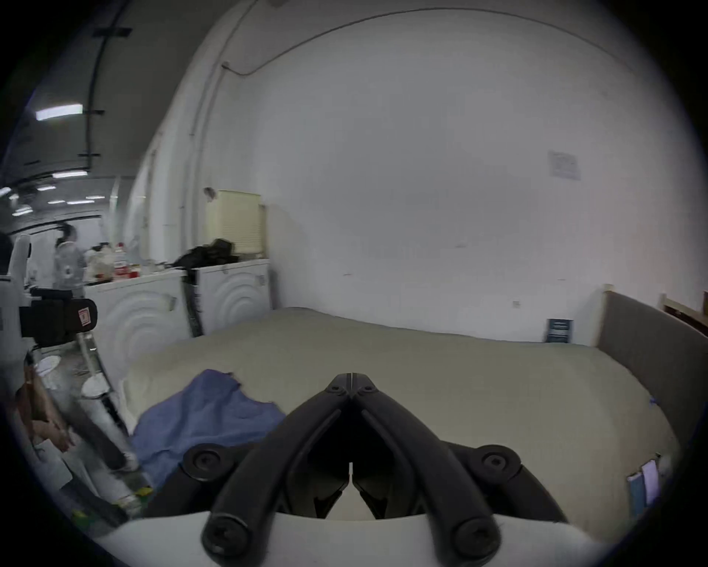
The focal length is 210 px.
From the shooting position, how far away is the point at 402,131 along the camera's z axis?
1004 millimetres

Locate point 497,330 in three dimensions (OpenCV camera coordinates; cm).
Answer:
(76.4, 24.5, 93.4)

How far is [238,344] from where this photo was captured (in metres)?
0.822

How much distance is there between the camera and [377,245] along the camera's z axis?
1.209 metres

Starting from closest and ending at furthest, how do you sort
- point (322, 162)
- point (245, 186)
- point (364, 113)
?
point (364, 113) < point (322, 162) < point (245, 186)

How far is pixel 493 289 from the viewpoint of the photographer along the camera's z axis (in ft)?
3.044

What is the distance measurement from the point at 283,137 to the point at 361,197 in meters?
0.981

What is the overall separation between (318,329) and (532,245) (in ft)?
3.932

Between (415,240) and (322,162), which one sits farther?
(322,162)

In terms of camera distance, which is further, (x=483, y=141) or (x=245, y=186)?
(x=245, y=186)

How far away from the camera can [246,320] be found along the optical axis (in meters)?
1.183

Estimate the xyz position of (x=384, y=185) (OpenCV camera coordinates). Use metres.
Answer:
(0.175, -0.571, 1.127)

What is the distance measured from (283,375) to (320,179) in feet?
4.058

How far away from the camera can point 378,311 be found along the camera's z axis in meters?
1.261

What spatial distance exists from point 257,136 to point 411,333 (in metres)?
2.144

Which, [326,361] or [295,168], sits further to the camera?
[295,168]

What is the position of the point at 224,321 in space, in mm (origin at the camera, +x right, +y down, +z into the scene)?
(-743, 216, 1047)

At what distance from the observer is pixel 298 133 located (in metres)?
1.345

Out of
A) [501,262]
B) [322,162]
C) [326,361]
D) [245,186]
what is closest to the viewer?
[326,361]

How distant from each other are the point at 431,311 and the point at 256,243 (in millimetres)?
1229

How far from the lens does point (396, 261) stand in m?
1.166

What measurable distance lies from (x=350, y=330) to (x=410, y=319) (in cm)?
35.9

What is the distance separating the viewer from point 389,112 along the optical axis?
1.005m
